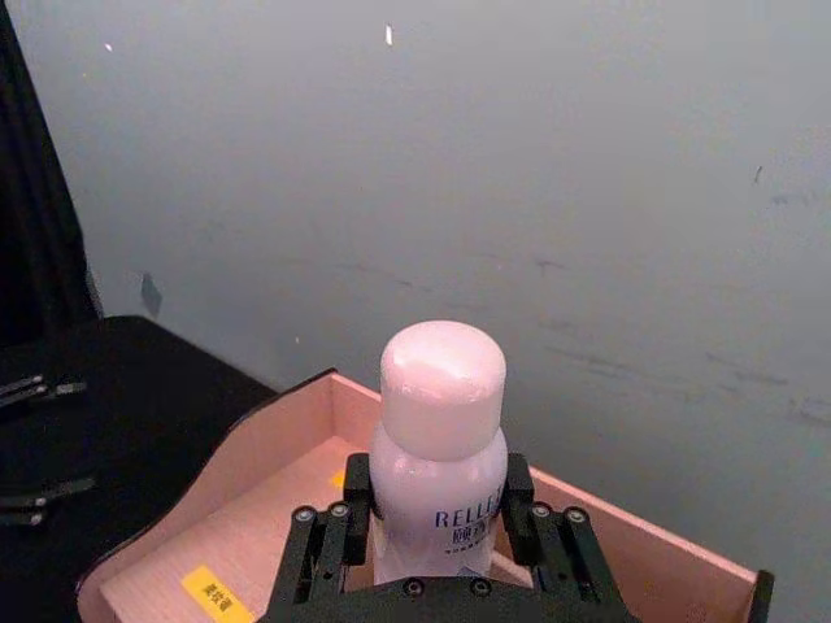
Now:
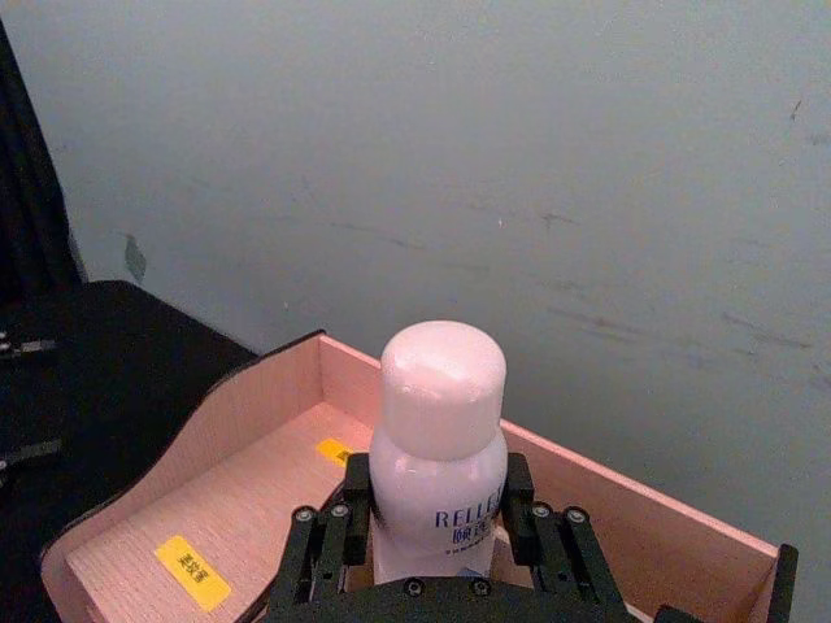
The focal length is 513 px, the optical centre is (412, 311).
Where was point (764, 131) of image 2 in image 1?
[731, 190]
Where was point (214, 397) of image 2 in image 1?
[236, 435]
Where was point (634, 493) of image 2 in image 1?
[625, 523]
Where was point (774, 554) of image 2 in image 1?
[752, 579]
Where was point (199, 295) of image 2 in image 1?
[213, 331]
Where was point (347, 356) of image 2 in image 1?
[358, 393]
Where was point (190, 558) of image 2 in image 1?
[214, 588]
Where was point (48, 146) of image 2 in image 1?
[71, 189]
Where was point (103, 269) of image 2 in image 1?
[119, 306]
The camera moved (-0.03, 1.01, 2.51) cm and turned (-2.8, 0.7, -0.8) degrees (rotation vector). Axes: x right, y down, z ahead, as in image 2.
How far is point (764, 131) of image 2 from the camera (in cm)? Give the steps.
Same point in image 1: (731, 190)
Lens distortion: small
With the camera's turn undone = (731, 190) rotated by (2.8, -0.7, 0.8) degrees = (728, 169)
Disparity in y = 169 - 131 = 38 px
Pixels from centre = 169 - 311 = -142 px
Depth = (focal length * move down - pixels from centre * move ahead) / disparity = (513 * 1.01 - (-142) * 2.51) / 38 = (518.13 - (-356.42)) / 38 = 874.55 / 38 = 23.0 cm
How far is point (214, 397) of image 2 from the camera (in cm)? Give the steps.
Same point in image 1: (236, 435)
Lens distortion: small
With the camera's turn undone = (236, 435) rotated by (2.8, -0.7, 0.8) degrees = (229, 407)
Disparity in x = 229 - 214 = 15 px
Pixels from centre = 229 - 412 = -183 px
Depth = (focal length * move right - pixels from centre * move ahead) / disparity = (513 * (-0.03) - (-183) * 2.51) / 15 = (-15.39 - (-459.33)) / 15 = 443.94 / 15 = 29.6 cm
